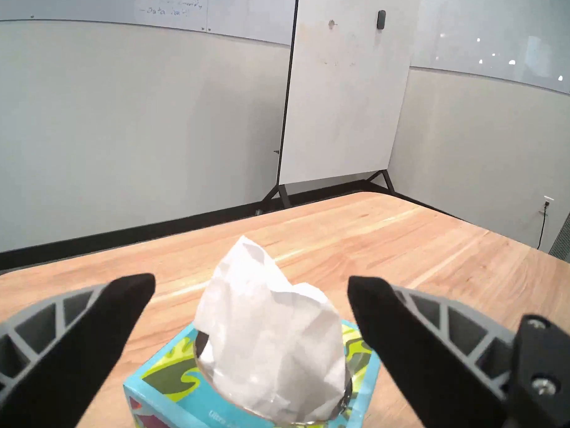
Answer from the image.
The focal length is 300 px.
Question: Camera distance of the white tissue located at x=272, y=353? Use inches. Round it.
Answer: 5 in

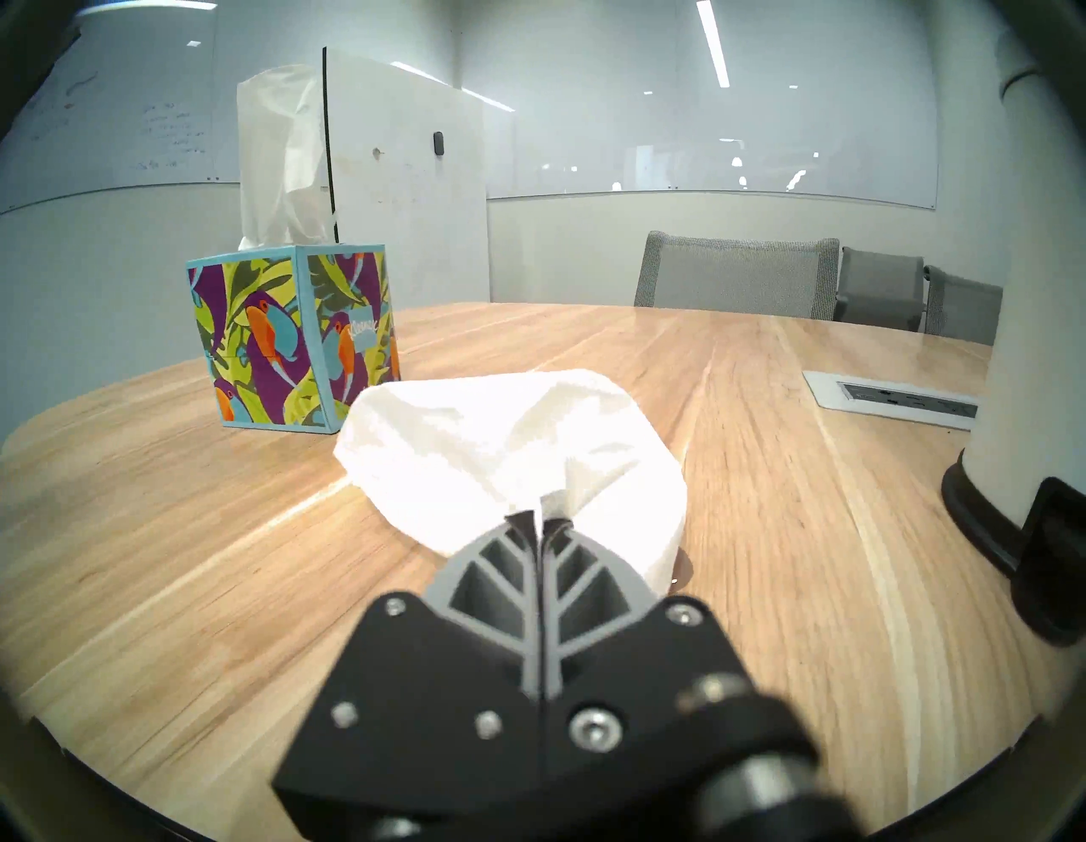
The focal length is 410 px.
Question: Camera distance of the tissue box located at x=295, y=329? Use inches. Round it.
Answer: 10 in

